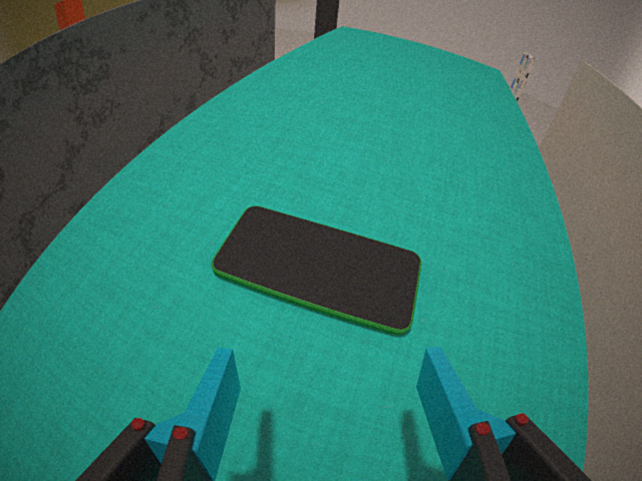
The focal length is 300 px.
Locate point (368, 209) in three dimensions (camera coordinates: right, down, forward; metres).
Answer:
(0.044, -0.028, 0.279)

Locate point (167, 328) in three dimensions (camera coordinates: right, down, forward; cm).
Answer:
(-10.9, 6.2, 19.1)

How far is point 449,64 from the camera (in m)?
0.651

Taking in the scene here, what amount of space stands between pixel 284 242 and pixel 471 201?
207mm

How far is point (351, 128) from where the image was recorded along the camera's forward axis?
37.1 centimetres

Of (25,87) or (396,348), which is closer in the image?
(396,348)

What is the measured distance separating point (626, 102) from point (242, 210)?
0.812 meters

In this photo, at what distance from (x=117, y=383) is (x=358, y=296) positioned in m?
0.183

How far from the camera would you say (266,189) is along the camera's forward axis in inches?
11.26

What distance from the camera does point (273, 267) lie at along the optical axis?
222 mm

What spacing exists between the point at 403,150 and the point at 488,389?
276 millimetres

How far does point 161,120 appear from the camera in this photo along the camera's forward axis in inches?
24.13

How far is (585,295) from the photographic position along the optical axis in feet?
1.513

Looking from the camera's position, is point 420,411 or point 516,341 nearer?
point 420,411

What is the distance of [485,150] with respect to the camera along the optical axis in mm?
377

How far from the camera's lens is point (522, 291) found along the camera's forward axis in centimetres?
23.3

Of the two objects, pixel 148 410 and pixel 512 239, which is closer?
pixel 148 410
